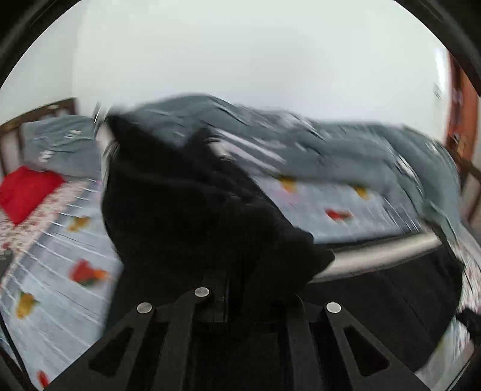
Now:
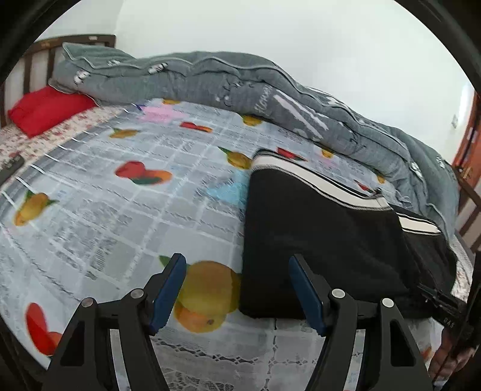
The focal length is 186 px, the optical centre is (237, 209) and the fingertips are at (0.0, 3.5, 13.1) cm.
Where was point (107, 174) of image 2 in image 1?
[67, 278]
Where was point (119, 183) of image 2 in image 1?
[74, 288]
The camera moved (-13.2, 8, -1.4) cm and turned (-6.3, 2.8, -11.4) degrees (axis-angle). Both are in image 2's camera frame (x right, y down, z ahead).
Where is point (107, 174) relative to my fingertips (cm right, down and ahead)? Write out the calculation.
Same point in image 1: (67, 278)
Lens distortion: too large to triangulate
Estimated depth ≈ 19.8 cm
Right of the camera ≈ -17.2 cm
Down from the camera ≈ -4.5 cm
Offset = (right, down, depth) − fingertips = (-17.2, -4.5, 19.8) − (0.0, 3.5, 13.1) = (-17.2, -8.0, 6.7) cm
If I closed now, would that point be between the fingertips? no
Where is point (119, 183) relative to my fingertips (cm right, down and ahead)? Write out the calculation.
Same point in image 1: (74, 288)
Lens distortion: too large to triangulate
Estimated depth ≈ 19.2 cm
Right of the camera ≈ -14.5 cm
Down from the camera ≈ -3.1 cm
Offset = (right, down, depth) − fingertips = (-14.5, -3.1, 19.2) − (0.0, 3.5, 13.1) = (-14.5, -6.6, 6.1) cm
If I closed now, would that point be between the fingertips? no
